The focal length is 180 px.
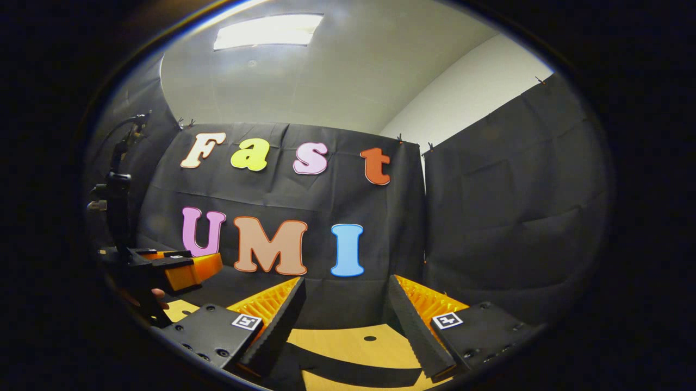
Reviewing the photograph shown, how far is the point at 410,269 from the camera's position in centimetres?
87.8

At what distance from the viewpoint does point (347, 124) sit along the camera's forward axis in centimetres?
239.4

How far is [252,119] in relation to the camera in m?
2.054

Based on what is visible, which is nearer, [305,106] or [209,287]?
[209,287]

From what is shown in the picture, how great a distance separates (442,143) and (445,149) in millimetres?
77

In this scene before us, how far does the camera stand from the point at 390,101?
1.891m

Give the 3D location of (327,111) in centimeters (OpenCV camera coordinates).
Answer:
(-22.7, -156.5, 210.5)

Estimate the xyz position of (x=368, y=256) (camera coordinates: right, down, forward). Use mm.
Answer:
(122, 240, 836)

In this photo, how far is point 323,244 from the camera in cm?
81.1

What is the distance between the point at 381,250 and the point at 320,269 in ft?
1.039

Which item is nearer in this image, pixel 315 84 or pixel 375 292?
pixel 375 292

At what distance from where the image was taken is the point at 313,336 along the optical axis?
627 millimetres

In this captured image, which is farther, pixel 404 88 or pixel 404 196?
pixel 404 88

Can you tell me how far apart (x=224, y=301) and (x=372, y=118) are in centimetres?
278.9

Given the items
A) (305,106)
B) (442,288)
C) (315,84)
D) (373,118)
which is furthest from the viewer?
(373,118)

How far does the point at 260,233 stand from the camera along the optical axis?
759mm

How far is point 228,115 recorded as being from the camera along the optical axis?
1837mm

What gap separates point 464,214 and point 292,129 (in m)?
1.184

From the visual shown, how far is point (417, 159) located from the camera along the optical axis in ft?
3.770

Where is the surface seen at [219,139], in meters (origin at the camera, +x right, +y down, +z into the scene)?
(-0.810, -0.538, 0.867)

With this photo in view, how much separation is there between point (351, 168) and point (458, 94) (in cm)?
138.9

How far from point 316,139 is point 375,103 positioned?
5.187 feet

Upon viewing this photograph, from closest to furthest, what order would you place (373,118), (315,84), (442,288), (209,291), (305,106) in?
(209,291) → (442,288) → (315,84) → (305,106) → (373,118)
